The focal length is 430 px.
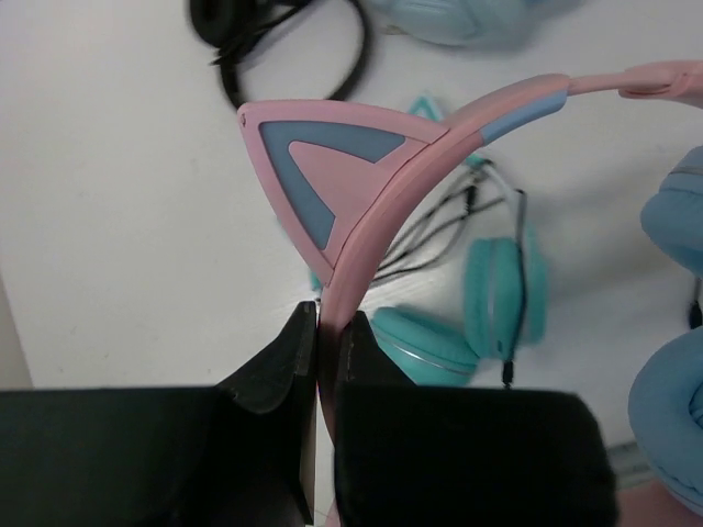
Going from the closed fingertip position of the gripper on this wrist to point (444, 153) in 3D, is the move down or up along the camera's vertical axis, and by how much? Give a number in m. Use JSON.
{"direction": "up", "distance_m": 0.047}

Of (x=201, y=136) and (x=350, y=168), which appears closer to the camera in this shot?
(x=350, y=168)

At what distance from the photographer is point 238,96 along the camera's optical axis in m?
0.414

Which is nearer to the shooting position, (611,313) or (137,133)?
(611,313)

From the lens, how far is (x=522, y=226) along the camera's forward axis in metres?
0.301

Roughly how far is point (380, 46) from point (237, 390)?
38.0 cm

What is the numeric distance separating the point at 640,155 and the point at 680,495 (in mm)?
256

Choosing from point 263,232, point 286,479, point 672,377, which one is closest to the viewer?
point 286,479

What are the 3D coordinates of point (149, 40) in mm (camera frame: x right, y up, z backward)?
(-217, 245, -459)

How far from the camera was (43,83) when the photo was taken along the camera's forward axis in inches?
19.80

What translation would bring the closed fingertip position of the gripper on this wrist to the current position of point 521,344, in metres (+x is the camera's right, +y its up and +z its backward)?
(0.119, -0.035, -0.138)

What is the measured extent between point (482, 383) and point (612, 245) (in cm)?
14.8

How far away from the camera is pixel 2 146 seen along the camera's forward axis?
52.1 centimetres

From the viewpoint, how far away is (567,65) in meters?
0.339

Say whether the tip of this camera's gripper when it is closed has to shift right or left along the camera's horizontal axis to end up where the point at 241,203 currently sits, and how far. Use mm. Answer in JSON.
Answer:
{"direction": "left", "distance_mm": 102}

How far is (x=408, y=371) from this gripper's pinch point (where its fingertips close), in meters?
0.165

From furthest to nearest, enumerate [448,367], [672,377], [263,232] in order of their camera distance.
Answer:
[263,232] > [448,367] > [672,377]

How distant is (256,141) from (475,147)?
0.198 feet

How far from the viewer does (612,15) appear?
0.330m

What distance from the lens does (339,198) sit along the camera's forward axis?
0.401 feet

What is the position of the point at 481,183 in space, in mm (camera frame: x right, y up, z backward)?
(105, 67, -347)

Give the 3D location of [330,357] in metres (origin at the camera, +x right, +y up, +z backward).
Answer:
(-0.006, -0.027, -0.129)

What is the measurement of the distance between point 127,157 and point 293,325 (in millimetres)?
433

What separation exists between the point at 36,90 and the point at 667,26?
0.638m

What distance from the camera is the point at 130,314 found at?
461 millimetres

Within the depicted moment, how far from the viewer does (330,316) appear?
12.6 cm

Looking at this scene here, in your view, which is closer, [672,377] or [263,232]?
[672,377]
